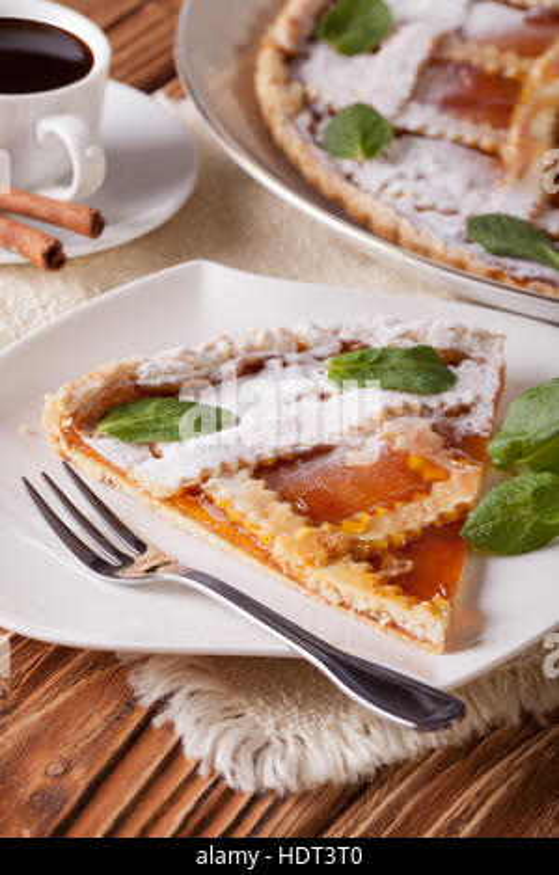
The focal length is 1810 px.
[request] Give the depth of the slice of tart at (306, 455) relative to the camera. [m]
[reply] 0.517
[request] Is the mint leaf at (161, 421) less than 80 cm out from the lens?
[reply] yes
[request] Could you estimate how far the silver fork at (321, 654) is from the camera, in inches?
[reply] 17.8
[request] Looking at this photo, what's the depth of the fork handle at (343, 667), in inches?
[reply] 17.7
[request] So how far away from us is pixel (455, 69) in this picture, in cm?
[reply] 71.4
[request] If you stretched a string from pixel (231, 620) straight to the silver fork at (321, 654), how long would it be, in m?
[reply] 0.030
